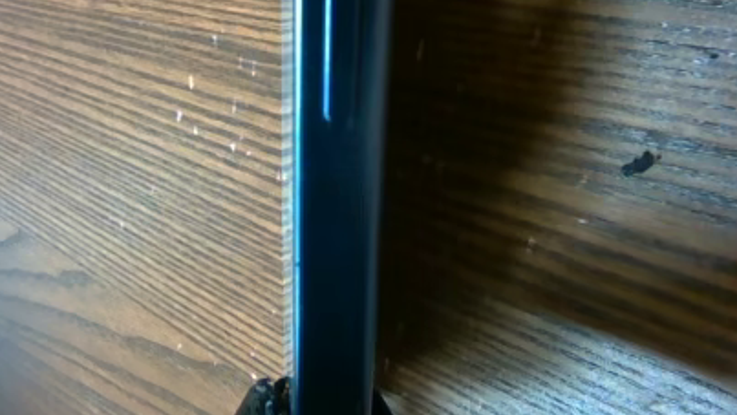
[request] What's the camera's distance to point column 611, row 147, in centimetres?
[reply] Estimated at 9.2 cm.
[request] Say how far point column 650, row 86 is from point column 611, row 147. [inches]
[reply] Approximately 0.4 in.
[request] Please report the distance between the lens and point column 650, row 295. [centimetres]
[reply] 9.5 cm, roughly.
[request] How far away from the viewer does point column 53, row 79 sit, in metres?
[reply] Maybe 0.182 m.
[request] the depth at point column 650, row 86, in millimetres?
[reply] Approximately 87 mm.
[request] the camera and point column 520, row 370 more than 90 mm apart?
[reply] Yes.
